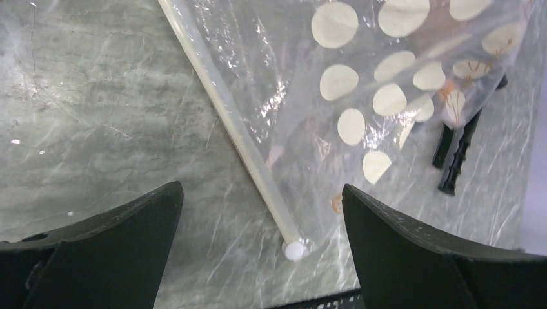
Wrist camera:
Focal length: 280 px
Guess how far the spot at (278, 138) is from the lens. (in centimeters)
21.9 centimeters
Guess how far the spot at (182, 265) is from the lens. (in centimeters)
18.7 centimeters
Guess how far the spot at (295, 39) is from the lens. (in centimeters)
21.7 centimeters
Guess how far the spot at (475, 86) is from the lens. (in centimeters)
25.3 centimeters
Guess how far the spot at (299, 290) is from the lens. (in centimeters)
24.5 centimeters
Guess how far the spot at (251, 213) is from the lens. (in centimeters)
21.2 centimeters
